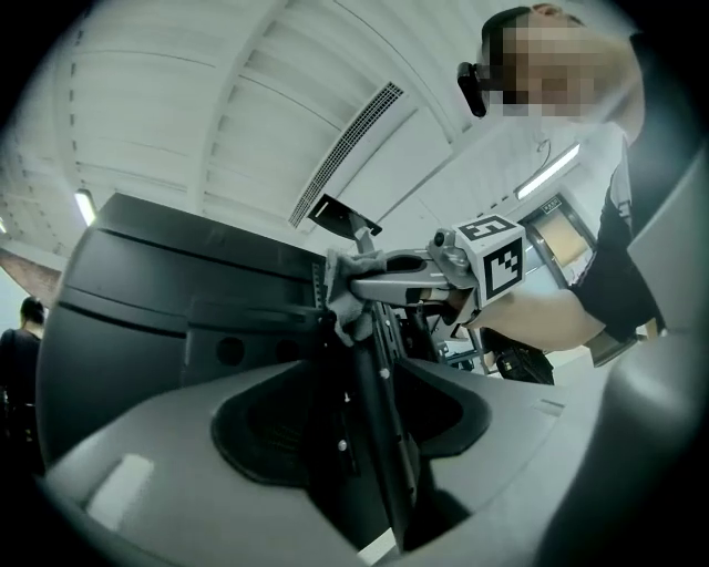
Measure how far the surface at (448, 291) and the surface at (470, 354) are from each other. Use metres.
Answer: 3.32
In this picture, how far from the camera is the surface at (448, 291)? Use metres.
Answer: 0.16
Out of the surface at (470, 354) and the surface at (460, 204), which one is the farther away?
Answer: surface at (470, 354)
